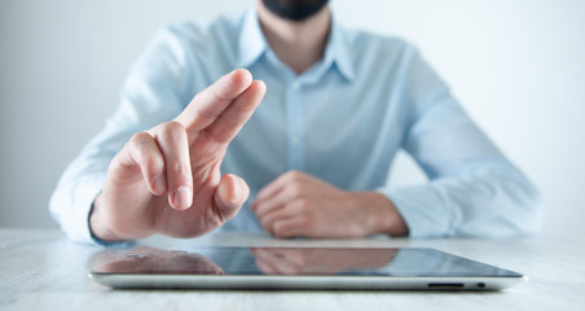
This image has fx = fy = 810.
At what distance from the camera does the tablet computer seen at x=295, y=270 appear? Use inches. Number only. 17.9
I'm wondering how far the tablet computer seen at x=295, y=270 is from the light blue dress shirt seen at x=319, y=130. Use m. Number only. 0.484
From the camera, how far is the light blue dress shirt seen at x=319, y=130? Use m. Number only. 0.928
